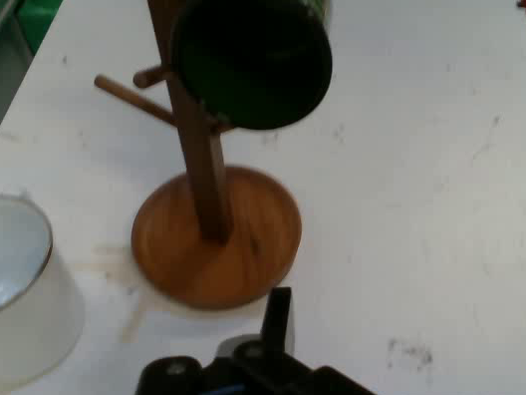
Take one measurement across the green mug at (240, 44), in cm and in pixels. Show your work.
Real size ≈ 8.4 cm
Endpoints: (171, 44), (329, 44)
Size in the image = 329 − 171 = 158 px
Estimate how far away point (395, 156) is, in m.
0.602
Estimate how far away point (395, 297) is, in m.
0.495
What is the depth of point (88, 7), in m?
0.799
